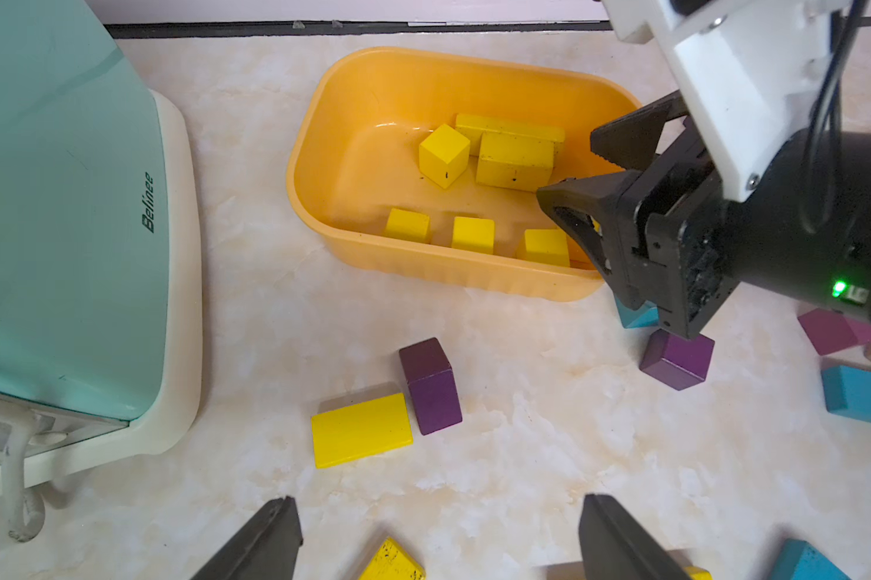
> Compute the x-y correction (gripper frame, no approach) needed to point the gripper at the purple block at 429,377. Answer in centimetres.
It's 0.4cm left and 6.4cm down.
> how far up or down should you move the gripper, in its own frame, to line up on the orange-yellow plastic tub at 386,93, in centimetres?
Move the gripper 8.2cm up.
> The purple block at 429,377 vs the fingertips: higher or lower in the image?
In the image, the purple block at 429,377 appears higher than the fingertips.
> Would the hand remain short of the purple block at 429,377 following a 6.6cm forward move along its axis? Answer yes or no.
yes
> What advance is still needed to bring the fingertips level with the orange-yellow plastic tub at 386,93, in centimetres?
The orange-yellow plastic tub at 386,93 is 30.4cm ahead.
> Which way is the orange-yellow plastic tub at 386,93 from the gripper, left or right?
Left!
